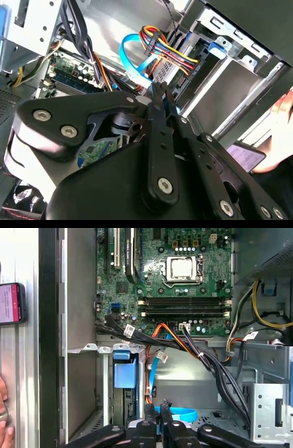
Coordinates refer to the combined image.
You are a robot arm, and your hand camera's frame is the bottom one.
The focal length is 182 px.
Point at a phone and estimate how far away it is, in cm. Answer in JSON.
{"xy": [10, 303], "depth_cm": 35.1}
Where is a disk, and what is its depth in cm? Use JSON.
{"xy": [124, 373], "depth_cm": 19.4}
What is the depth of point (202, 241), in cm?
32.2
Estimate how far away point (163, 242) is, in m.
0.33
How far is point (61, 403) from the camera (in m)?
0.19
